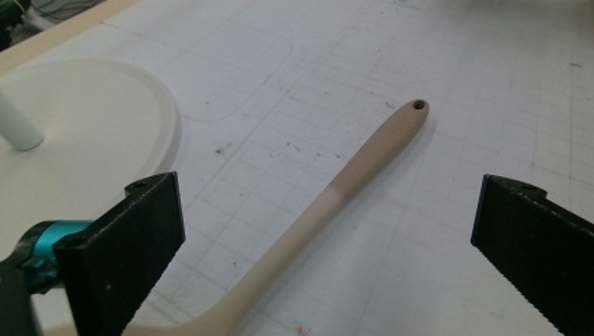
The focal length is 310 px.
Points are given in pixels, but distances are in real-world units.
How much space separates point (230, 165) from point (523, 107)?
253mm

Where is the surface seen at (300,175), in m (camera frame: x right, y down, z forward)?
(0.002, 0.005, 0.217)

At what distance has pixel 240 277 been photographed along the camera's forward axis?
0.566 ft

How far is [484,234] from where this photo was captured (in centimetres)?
9.2

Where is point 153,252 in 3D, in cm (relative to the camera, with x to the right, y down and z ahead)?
(-3.7, 2.2, 7.8)

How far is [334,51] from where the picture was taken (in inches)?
12.48

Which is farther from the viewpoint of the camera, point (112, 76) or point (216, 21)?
point (216, 21)

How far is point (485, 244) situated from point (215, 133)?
0.201 metres

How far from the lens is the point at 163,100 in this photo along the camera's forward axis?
25.3 cm

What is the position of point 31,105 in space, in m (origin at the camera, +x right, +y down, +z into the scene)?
(-0.217, -0.051, 0.246)

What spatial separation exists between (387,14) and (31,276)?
402 mm

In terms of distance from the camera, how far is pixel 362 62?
30.4 centimetres

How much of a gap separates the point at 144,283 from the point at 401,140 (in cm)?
19.1

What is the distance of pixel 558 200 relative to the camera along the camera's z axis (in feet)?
0.668

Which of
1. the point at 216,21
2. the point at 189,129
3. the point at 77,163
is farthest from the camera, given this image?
the point at 216,21

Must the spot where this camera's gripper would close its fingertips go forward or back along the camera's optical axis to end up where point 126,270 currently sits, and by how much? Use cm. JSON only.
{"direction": "back", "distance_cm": 4.7}

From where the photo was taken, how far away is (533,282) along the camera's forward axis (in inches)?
2.94

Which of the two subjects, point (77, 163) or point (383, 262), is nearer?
point (383, 262)

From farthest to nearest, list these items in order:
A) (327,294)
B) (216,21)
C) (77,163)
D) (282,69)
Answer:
(216,21)
(282,69)
(77,163)
(327,294)

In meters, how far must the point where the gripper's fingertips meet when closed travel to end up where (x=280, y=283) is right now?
0.083

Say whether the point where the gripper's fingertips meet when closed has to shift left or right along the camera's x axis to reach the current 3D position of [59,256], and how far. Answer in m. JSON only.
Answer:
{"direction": "left", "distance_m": 0.053}

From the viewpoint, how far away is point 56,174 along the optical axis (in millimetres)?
204

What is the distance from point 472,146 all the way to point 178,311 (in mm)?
232

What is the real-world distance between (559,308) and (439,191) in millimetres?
147

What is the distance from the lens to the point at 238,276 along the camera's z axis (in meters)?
0.173

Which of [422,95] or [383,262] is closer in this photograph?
[383,262]

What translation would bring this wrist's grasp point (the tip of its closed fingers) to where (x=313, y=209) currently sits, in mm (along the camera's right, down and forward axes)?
(1, 19, 81)
